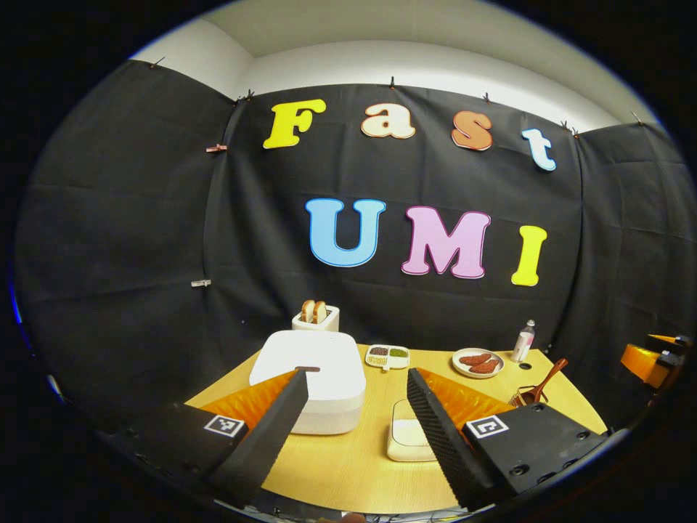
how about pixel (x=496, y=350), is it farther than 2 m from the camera no
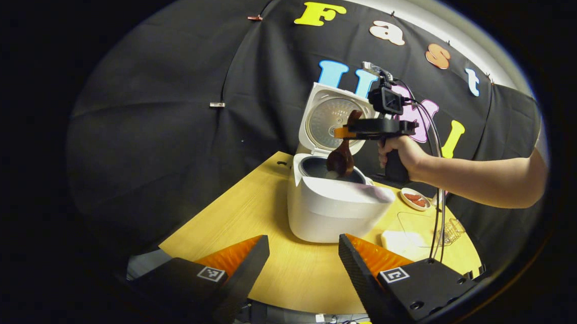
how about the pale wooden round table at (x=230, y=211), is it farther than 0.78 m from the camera no
